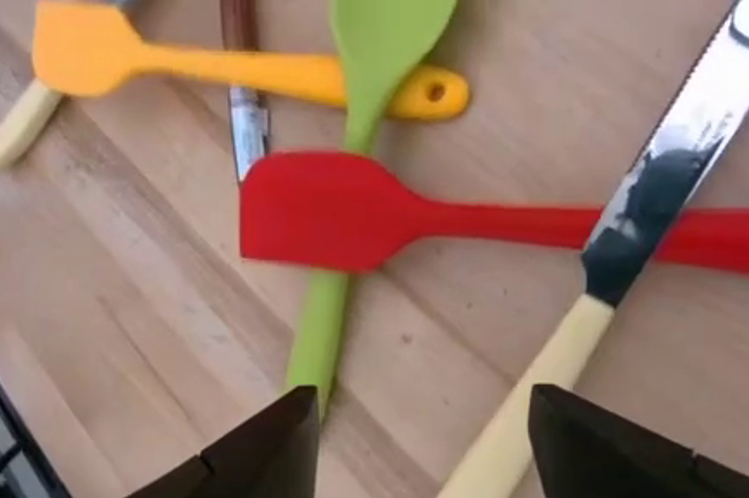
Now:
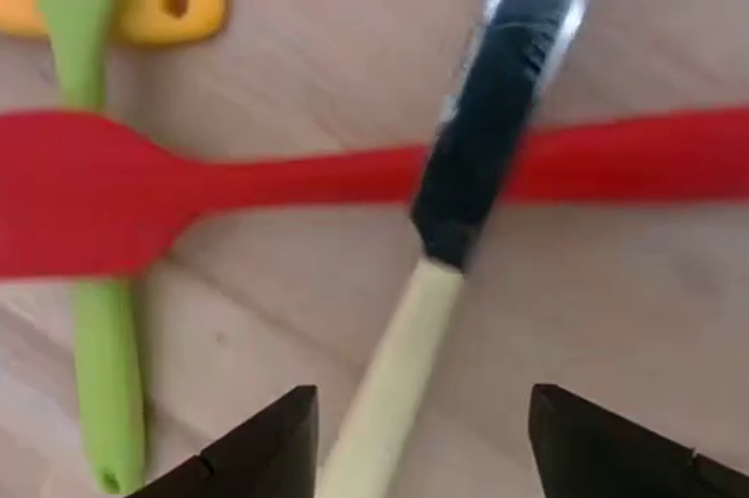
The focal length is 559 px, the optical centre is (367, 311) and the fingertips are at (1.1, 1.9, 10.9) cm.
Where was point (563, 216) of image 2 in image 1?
[710, 281]
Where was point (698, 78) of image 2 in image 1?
out of view
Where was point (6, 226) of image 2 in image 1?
[282, 226]
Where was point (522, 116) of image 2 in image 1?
[684, 196]
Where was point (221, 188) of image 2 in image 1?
[440, 220]
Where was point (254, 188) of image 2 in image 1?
[465, 223]
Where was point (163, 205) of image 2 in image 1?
[396, 227]
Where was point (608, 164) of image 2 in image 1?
out of view
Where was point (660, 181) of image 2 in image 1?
out of view
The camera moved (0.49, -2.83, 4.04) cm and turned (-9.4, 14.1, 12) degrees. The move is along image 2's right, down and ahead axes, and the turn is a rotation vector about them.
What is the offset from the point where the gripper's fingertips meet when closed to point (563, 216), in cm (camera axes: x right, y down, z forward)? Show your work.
In image 1: (710, 281)
Lens distortion: small
With the camera's turn undone = (710, 281) rotated by (9.4, -14.1, -12) degrees = (529, 144)
Disparity in y = 144 - 216 = -72 px
Pixels from centre = 144 - 311 = -167 px
Depth = (focal length * move down - pixels from centre * move ahead) / disparity = (559 * (-2.83) - (-167) * 4.04) / (-72) = (-1581.97 - (-674.68)) / (-72) = -907.29 / (-72) = 12.6 cm
Right of the camera = (x - centre x) * depth / focal length = (563 - 367) * 12.6 / 559 = 4.4 cm
Down from the camera = (y - centre y) * depth / focal length = (216 - 311) * 12.6 / 559 = -2.1 cm
From the fingertips = (right, down, depth) - fingertips = (4.4, -2.1, 12.6) - (1.1, 1.9, 10.9) = (3.3, -4.0, 1.7) cm
Between the fingers? no
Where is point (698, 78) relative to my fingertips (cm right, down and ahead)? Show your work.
In image 1: out of view, so can't triangulate
Estimated depth ~ 11.0 cm
Right of the camera = (x - centre x) * depth / focal length = (698 - 367) * 11.0 / 559 = 6.5 cm
Down from the camera = (y - centre y) * depth / focal length = (78 - 311) * 11.0 / 559 = -4.6 cm
From the fingertips = (right, down, depth) - fingertips = (6.5, -4.6, 11.0) - (1.1, 1.9, 10.9) = (5.4, -6.5, 0.1) cm
Between the fingers? no
